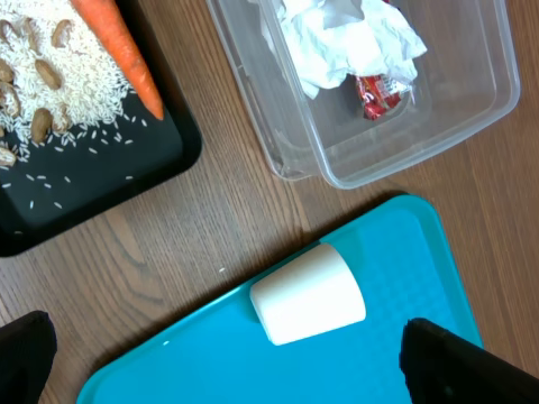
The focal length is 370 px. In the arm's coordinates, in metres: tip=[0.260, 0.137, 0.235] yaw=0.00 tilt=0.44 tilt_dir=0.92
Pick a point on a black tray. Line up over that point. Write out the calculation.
Black tray: pixel (113, 174)
Where the gripper would land: (151, 211)
Error right in the image ≈ -0.032 m
Error up in the image ≈ 0.034 m
Image right, in the arm's axes = (cos(yaw), sin(yaw)) = (cos(0.00), sin(0.00)) = (1.000, 0.000)
Image up, in the arm's axes = (-sin(yaw), cos(yaw)) = (0.000, 1.000)
Move = error right * image right + error up * image up = -0.032 * (1.000, 0.000) + 0.034 * (0.000, 1.000) = (-0.032, 0.034) m
Goal = tip + move = (0.260, 0.137) + (-0.032, 0.034) = (0.228, 0.171) m
Length of the move = sqrt((-0.032)^2 + 0.034^2) = 0.047 m
Lined up already (within 0.02 m)? 0.047 >= 0.02, so no
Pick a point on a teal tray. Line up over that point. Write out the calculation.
Teal tray: pixel (211, 360)
Where the gripper would land: (151, 211)
Error right in the image ≈ 0.056 m
Error up in the image ≈ -0.150 m
Image right, in the arm's axes = (cos(yaw), sin(yaw)) = (cos(0.00), sin(0.00)) = (1.000, 0.000)
Image up, in the arm's axes = (-sin(yaw), cos(yaw)) = (0.000, 1.000)
Move = error right * image right + error up * image up = 0.056 * (1.000, 0.000) + (-0.150) * (0.000, 1.000) = (0.056, -0.150) m
Goal = tip + move = (0.260, 0.137) + (0.056, -0.150) = (0.316, -0.013) m
Length of the move = sqrt(0.056^2 + (-0.150)^2) = 0.160 m
Lined up already (within 0.02 m)? 0.160 >= 0.02, so no
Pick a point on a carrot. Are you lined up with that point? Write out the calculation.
Carrot: pixel (111, 34)
Where the gripper would land: (151, 211)
Error right in the image ≈ -0.031 m
Error up in the image ≈ 0.142 m
Image right, in the arm's axes = (cos(yaw), sin(yaw)) = (cos(0.00), sin(0.00)) = (1.000, 0.000)
Image up, in the arm's axes = (-sin(yaw), cos(yaw)) = (0.000, 1.000)
Move = error right * image right + error up * image up = -0.031 * (1.000, 0.000) + 0.142 * (0.000, 1.000) = (-0.031, 0.142) m
Goal = tip + move = (0.260, 0.137) + (-0.031, 0.142) = (0.229, 0.279) m
Length of the move = sqrt((-0.031)^2 + 0.142^2) = 0.145 m
Lined up (within 0.02 m)? 0.145 >= 0.02, so no
